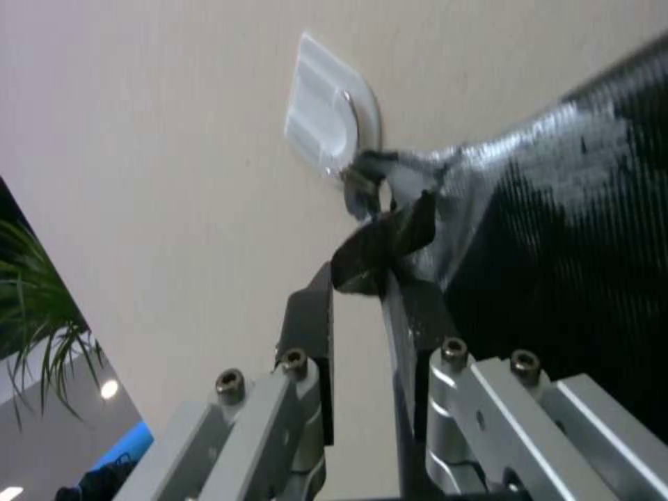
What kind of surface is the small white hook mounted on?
It is mounted on a plain, pale, flat surface.
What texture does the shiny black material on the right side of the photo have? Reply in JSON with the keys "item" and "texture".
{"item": "shiny black material", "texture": "fine ridges or ribbed lines"}
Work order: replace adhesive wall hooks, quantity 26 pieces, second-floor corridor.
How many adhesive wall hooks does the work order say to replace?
The work order says to replace 26 pieces.
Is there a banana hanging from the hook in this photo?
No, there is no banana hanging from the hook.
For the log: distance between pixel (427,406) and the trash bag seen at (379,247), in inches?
Roughly 1.6 in.
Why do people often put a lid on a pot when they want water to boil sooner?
A lid traps heat and steam, so the water warms up faster.
